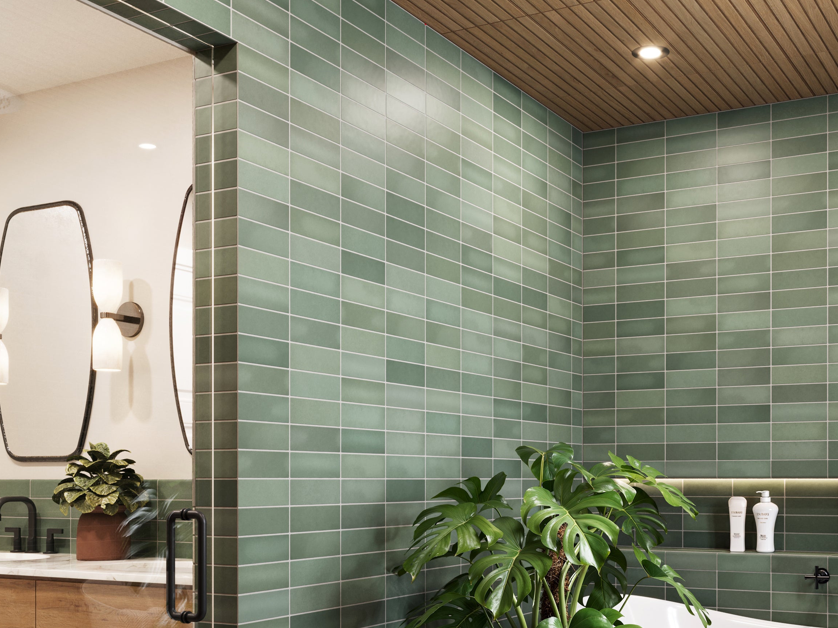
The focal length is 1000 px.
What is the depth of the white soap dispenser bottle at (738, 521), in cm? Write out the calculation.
Edge pixels: (737, 496), (737, 552)
Real span ≈ 23.1 cm
Span in the image = 552 - 496 = 56 px
Distance from the camera = focal length * real span / span in the image = 1000 * 23.1 / 56 = 412.5 cm
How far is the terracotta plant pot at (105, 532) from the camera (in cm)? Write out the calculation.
Edge pixels: (76, 541), (129, 541)
Real span ≈ 13.5 cm
Span in the image = 129 - 76 = 53 px
Distance from the camera = focal length * real span / span in the image = 1000 * 13.5 / 53 = 254.7 cm
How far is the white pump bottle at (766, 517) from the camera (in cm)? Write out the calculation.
Edge pixels: (765, 489), (765, 553)
Real span ≈ 26.2 cm
Span in the image = 553 - 489 = 64 px
Distance from the camera = focal length * real span / span in the image = 1000 * 26.2 / 64 = 409.4 cm
